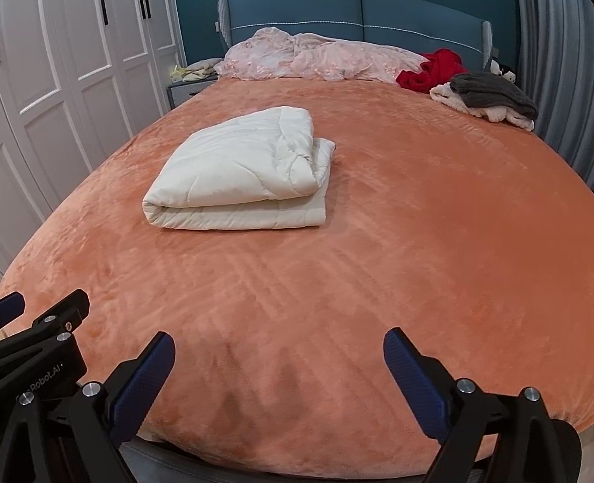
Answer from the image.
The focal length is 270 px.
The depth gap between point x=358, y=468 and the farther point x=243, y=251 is 0.176 m.
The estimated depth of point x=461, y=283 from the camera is 0.290 m.
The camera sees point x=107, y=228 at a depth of 0.385 m.
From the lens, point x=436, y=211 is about 0.393 m away.
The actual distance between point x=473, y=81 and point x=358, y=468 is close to 1.279 m.
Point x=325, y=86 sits 1.053 m from the camera.
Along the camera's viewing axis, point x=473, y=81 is 0.797 m out.
